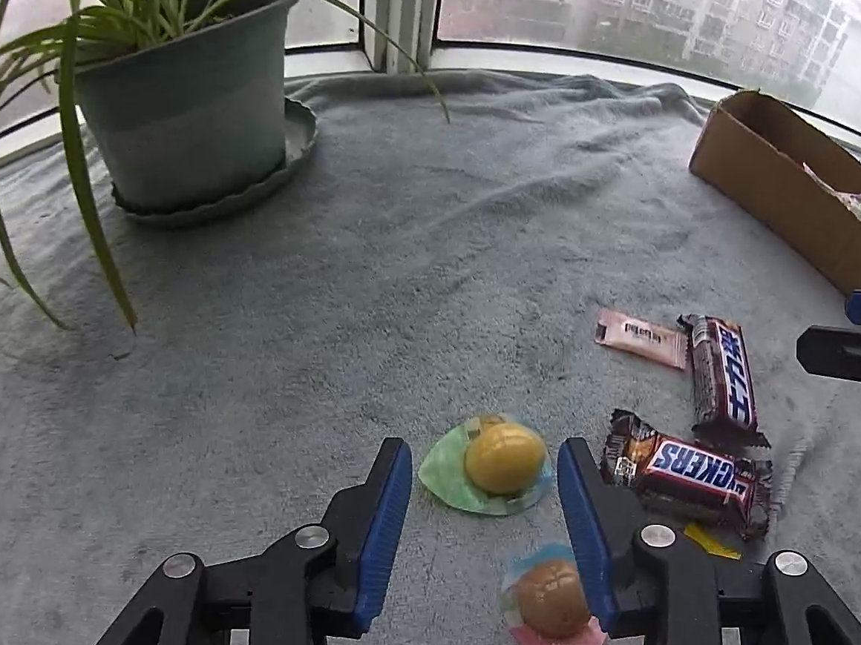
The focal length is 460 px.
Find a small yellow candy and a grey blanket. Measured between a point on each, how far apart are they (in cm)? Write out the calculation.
Small yellow candy: at (503, 460), depth ≈ 15.5 cm
Grey blanket: at (429, 279), depth ≈ 21.8 cm
Difference across the image ≈ 7.8 cm
Depth difference = 21.8 - 15.5 = 6.3 cm
Total distance = √(difference across the image² + depth difference²) = √(7.8² + 6.3²) = 10.0 cm
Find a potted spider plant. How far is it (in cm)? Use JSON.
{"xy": [174, 72], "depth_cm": 14.5}
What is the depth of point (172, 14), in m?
0.152
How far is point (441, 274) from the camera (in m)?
0.221
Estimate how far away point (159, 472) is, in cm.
14.1
